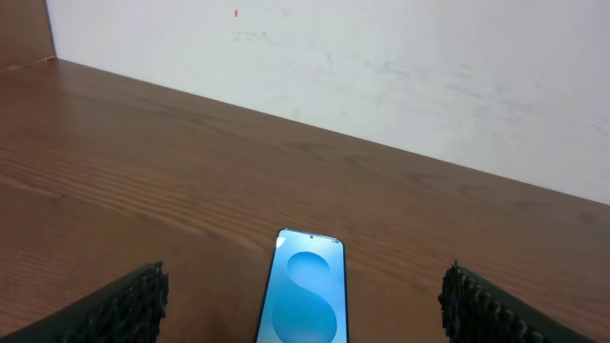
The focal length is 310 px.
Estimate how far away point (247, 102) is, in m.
0.598
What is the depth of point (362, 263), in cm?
33.5
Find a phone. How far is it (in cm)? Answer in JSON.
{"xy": [303, 311], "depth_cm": 26.3}
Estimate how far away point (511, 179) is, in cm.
62.5
